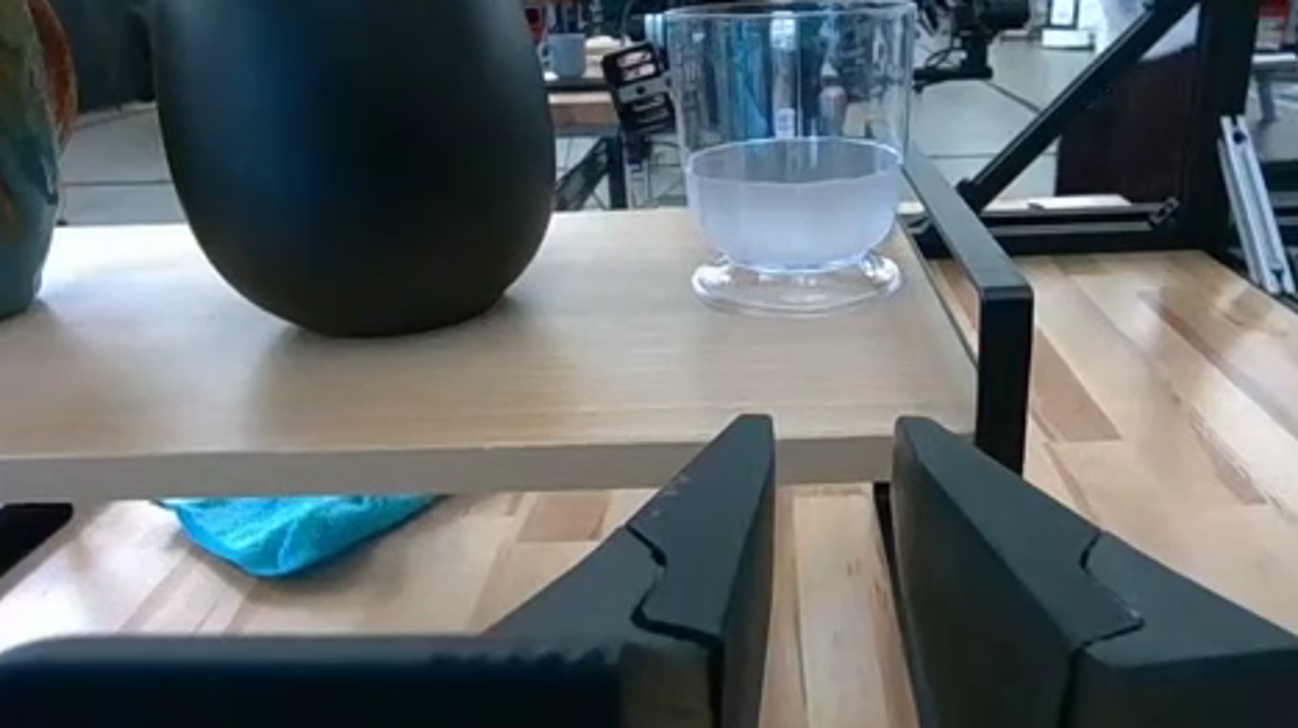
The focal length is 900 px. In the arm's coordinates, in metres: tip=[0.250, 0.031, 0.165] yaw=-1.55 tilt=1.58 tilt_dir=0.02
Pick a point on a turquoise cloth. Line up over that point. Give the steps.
Turquoise cloth: at (273, 534)
Going straight down, the gripper lands: below the image
Error right in the image ≈ -0.235 m
Error up in the image ≈ 0.242 m
Image right, in the arm's axes = (cos(yaw), sin(yaw)) = (cos(-1.55), sin(-1.55)) = (0.021, -1.000)
Image up, in the arm's axes = (-sin(yaw), cos(yaw)) = (1.000, 0.021)
Move = error right × image right + error up × image up = -0.235 × (0.021, -1.000) + 0.242 × (1.000, 0.021) = (0.237, 0.240) m
Target = tip + move = (0.250, 0.031) + (0.237, 0.240) = (0.487, 0.271) m
Distance to move = √(0.237² + 0.240²) = 0.337 m
Lined up already (within 0.02 m)? 0.337 ≥ 0.02, so no
